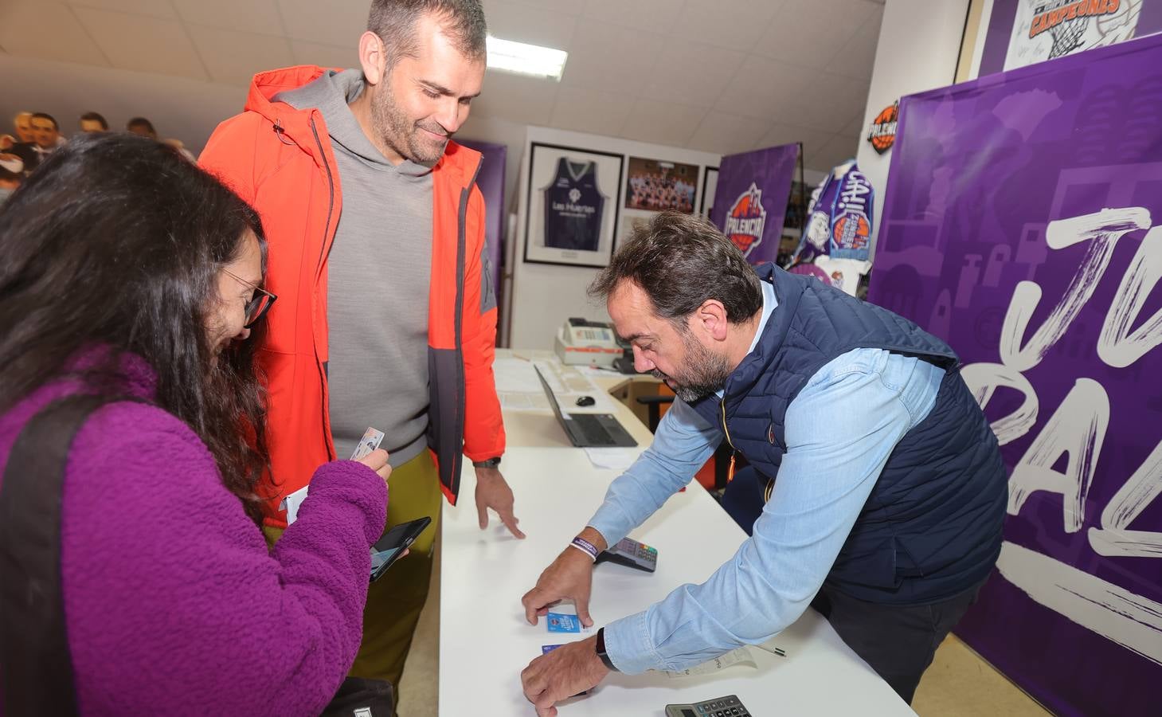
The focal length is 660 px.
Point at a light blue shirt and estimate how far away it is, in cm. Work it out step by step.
Location: (792, 515)
Opposite edges: (617, 665), (906, 358)
Size in pixels = √((906 - 617)² + (665 - 358)²) = 422 px
True size ≈ 62.8 cm
Depth = focal length · true size / size in pixels = 660 · 62.8 / 422 = 98.2 cm
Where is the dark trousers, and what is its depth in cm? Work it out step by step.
Location: (893, 632)
Opposite edges: (811, 605), (944, 638)
Size in pixels = √((944 - 811)² + (638 - 605)²) = 137 px
True size ≈ 26.6 cm
Depth = focal length · true size / size in pixels = 660 · 26.6 / 137 = 128.1 cm
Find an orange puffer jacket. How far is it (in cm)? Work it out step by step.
Location: (296, 276)
Opposite edges: (258, 77), (453, 502)
Size in pixels = √((453 - 258)² + (502 - 77)²) = 468 px
True size ≈ 89.2 cm
Depth = focal length · true size / size in pixels = 660 · 89.2 / 468 = 125.8 cm
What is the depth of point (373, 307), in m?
1.326
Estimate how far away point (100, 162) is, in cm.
69.0
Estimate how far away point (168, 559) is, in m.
0.617
